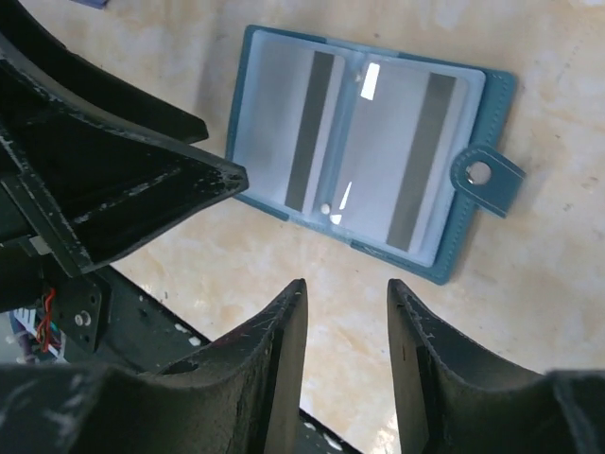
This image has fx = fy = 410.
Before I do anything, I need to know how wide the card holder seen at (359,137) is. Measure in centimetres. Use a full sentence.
The span of the card holder seen at (359,137) from edge to edge is 10.4 cm.
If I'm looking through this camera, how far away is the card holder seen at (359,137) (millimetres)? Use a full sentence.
Along the camera's viewing axis, the card holder seen at (359,137) is 214 mm out.
